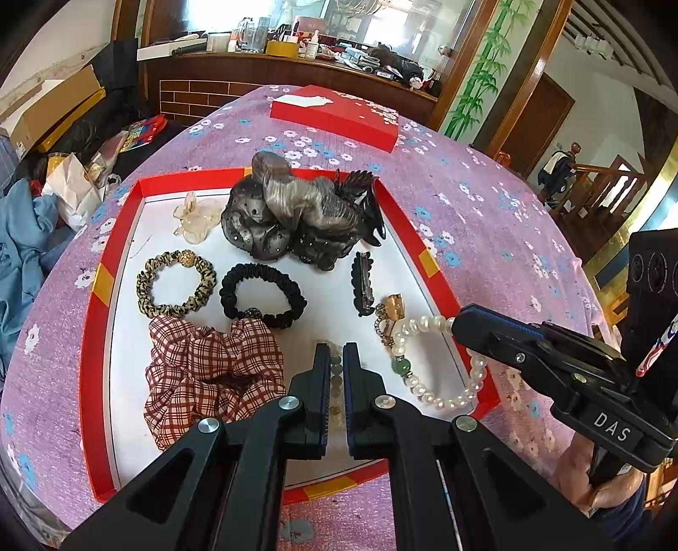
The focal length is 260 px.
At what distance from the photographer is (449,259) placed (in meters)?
0.28

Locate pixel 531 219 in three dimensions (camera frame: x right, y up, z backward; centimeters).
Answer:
(46.2, 15.2, -48.0)

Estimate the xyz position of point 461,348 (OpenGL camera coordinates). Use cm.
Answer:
(10.2, -5.3, -19.2)

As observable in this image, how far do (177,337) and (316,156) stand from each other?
1.018 ft

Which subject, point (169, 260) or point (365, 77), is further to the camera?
point (365, 77)

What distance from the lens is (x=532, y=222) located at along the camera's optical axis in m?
0.47

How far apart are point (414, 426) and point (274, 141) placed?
0.39 metres

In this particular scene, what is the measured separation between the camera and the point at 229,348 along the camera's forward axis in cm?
12.4

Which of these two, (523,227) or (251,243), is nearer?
(251,243)

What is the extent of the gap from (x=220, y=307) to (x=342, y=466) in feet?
0.42

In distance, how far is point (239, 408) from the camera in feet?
0.35

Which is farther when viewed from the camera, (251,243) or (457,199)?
(457,199)

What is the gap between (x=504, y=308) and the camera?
0.26 meters

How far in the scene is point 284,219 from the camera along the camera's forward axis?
15.8cm

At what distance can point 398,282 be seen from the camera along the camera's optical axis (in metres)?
0.23

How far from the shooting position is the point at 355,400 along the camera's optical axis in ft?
0.26

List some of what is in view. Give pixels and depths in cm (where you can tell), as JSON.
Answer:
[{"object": "green bead", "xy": [401, 366], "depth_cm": 17.0}, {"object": "purple flowered tablecloth", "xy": [487, 204], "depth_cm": 42.4}, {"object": "red-rimmed white tray", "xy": [91, 339]}]

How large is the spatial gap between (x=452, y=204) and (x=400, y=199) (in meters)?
0.10
